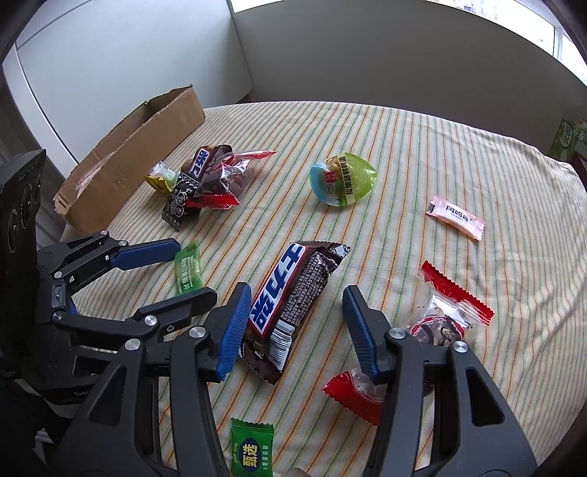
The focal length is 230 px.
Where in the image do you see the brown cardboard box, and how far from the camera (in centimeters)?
[139, 147], 21.7 centimeters

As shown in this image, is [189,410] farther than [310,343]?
No

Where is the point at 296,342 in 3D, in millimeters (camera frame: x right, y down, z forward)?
(1, 61, 115)

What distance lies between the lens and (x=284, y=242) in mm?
155

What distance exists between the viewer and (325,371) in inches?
4.04

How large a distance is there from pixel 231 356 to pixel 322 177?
0.13 metres

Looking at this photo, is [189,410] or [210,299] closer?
[189,410]

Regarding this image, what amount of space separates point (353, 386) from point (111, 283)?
217mm

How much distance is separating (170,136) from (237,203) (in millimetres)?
196

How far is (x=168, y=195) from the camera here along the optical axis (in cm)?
21.6

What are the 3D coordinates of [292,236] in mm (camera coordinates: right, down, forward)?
(-1, 3, 157)

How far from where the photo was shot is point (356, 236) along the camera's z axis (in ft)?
0.48

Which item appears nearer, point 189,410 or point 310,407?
point 189,410

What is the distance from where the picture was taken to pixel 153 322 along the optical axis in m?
0.09

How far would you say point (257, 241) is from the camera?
0.524 ft

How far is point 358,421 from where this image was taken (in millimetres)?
82

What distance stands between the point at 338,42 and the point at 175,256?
0.67 m

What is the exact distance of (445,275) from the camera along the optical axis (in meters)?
0.12
